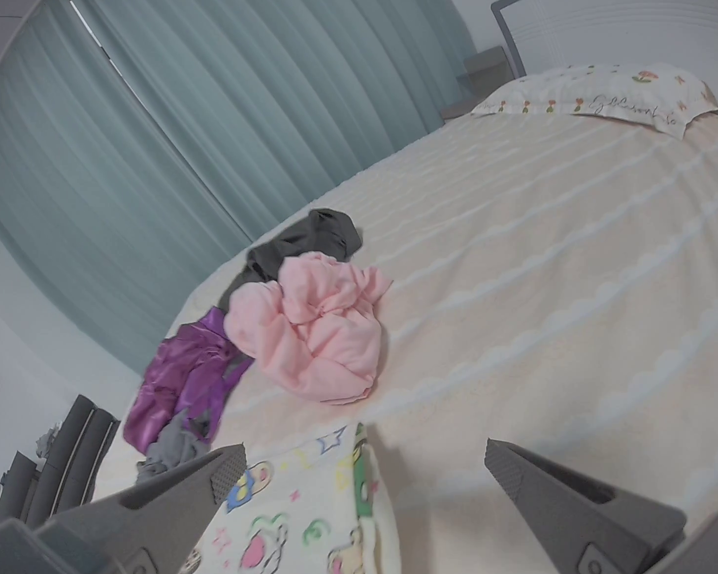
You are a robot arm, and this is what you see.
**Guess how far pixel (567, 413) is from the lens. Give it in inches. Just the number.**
4.8

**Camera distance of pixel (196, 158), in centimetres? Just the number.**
113.7

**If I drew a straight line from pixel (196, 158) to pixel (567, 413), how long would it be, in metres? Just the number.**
1.599

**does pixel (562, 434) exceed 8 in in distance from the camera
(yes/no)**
No.

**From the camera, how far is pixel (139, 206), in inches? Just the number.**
45.7

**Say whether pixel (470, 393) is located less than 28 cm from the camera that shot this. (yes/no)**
Yes.

